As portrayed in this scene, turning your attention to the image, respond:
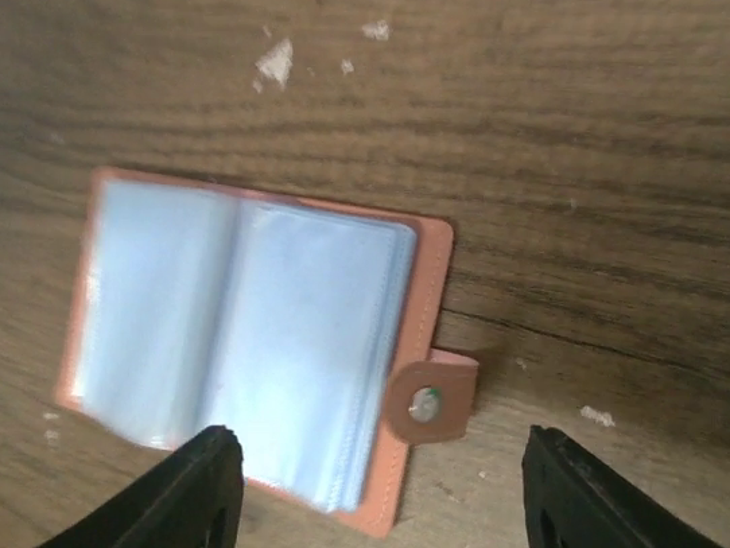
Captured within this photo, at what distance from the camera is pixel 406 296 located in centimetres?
17.3

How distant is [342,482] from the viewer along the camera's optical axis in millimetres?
170

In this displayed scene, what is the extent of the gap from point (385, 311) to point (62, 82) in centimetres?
20.1

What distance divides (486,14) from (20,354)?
9.84 inches

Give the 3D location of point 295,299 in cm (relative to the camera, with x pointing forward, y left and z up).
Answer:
(18.2, 2.4, -0.9)

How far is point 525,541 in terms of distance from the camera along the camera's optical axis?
6.12 inches

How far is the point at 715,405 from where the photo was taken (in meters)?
0.14

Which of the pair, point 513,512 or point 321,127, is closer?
point 513,512

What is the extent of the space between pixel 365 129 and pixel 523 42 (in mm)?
59

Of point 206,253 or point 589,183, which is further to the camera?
point 206,253

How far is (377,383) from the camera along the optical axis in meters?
0.17

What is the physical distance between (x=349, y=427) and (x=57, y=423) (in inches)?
5.86

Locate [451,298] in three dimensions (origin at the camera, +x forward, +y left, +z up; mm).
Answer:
(170, -28, -8)

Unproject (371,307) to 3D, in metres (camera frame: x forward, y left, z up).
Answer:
(0.173, -0.002, -0.011)

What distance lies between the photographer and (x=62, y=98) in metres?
0.25

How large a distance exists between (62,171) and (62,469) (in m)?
0.14

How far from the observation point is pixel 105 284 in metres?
0.21

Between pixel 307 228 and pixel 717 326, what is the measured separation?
127 mm

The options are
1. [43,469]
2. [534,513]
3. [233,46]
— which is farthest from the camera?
[43,469]

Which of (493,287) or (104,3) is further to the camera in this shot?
(104,3)

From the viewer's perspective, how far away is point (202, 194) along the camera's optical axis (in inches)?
7.73

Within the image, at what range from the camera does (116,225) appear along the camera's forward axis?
8.32 inches

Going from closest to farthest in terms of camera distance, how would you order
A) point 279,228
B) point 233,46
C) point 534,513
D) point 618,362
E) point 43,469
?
point 534,513 → point 618,362 → point 279,228 → point 233,46 → point 43,469
